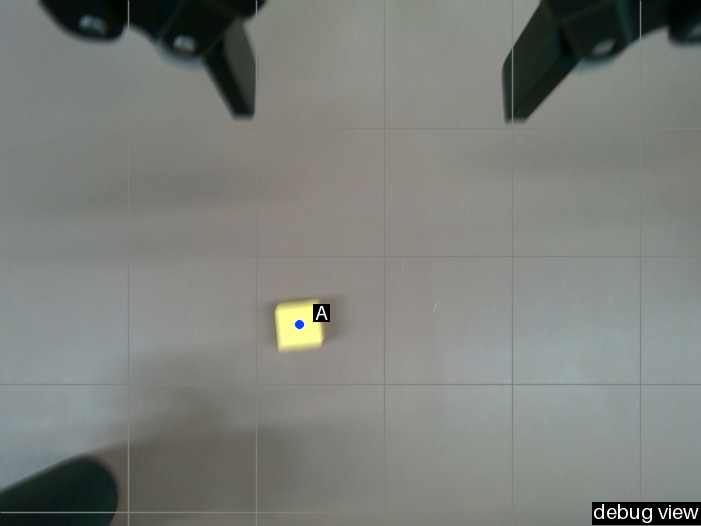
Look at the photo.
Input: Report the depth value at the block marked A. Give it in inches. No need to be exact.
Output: It's about 19 inches away.
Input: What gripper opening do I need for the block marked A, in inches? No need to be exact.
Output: It measures about 2 inches.
